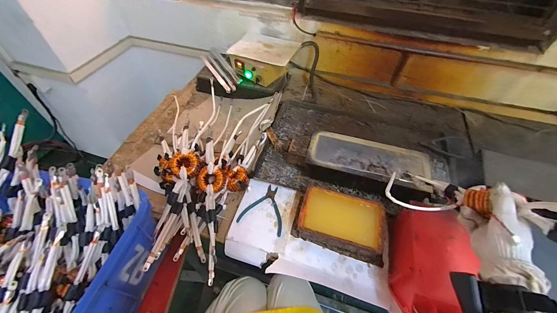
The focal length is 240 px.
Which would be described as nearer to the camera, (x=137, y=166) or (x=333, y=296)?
(x=137, y=166)

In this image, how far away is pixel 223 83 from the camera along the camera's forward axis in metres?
0.97

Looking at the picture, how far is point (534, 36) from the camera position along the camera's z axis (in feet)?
2.63

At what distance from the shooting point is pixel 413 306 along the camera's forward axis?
472 mm

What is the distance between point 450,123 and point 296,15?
766 mm

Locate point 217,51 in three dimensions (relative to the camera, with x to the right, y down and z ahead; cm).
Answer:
(-29.3, -50.8, 115.2)

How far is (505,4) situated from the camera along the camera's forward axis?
75.8cm

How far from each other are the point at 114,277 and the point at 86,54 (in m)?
1.27

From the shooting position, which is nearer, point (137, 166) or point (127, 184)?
point (127, 184)

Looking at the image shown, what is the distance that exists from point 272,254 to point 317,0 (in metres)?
0.92

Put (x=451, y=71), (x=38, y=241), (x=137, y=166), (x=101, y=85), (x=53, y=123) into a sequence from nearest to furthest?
(x=38, y=241) → (x=137, y=166) → (x=451, y=71) → (x=101, y=85) → (x=53, y=123)

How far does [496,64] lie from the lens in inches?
34.45

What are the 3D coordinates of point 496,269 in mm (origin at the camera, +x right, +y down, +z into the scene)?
(311, 161, 339)

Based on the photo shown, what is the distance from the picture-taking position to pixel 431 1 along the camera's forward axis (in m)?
0.81

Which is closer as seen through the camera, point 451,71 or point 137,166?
point 137,166

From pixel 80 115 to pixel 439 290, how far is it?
1727 mm

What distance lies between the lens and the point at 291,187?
28.08 inches

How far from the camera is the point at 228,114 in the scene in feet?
3.17

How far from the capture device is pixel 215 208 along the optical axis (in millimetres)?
681

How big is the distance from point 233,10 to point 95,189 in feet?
3.00

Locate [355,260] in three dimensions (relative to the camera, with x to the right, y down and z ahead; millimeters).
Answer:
(190, 257, 590)

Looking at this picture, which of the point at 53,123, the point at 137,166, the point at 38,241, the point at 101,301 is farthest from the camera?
the point at 53,123

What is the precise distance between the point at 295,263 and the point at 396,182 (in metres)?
0.35
